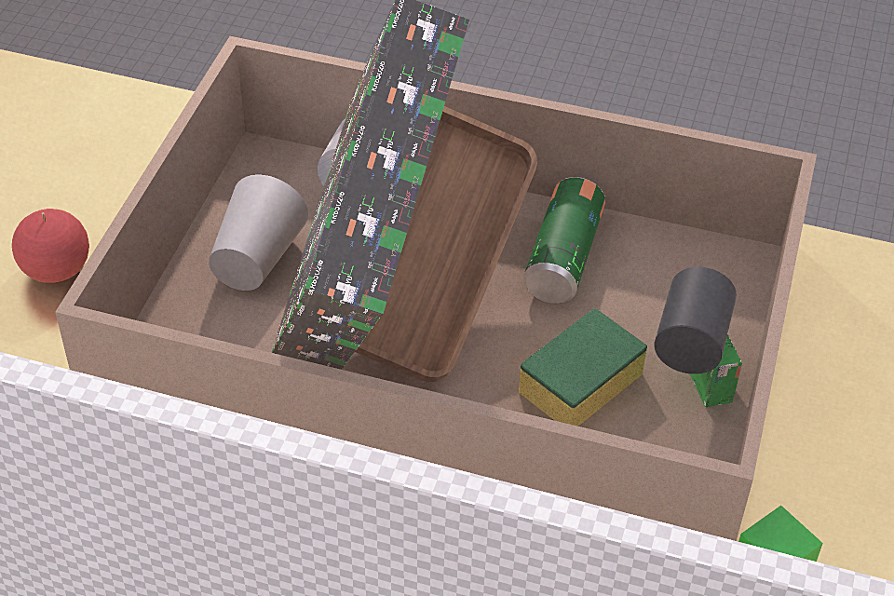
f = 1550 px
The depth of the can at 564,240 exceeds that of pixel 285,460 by 61cm.
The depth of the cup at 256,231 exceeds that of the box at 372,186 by 26cm.
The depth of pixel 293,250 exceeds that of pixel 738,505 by 30cm.
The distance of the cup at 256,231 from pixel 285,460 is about 62cm.
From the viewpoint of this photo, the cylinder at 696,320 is 133cm away.
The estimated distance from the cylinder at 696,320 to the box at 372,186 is 32cm.
